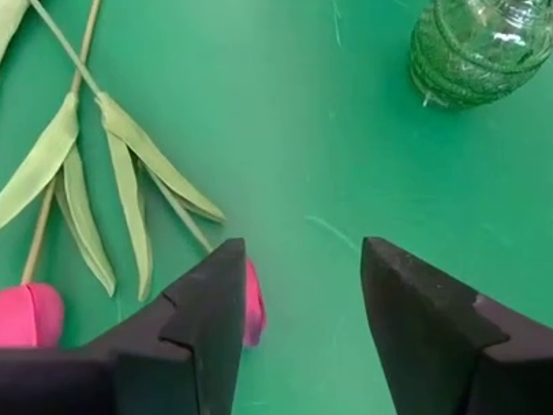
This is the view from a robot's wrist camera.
[request] To put a marker next to the green leaf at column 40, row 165 on the side farthest from the green vase, should it go on the right or left of the green leaf in the photo?
Options: right | left
[reply] left
[request] From the camera's point of view, which way should the gripper move to get away from the green leaf, right or left?
Options: right | left
[reply] right
[request] From the camera's view, if the gripper moved a little rightward, would the space between it and the green vase get smaller or larger?
Options: larger | smaller
[reply] smaller
